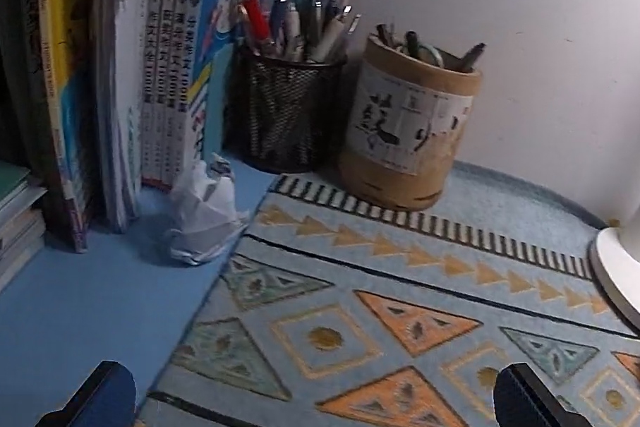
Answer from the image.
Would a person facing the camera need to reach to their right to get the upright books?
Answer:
Yes.
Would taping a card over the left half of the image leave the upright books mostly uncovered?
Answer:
No.
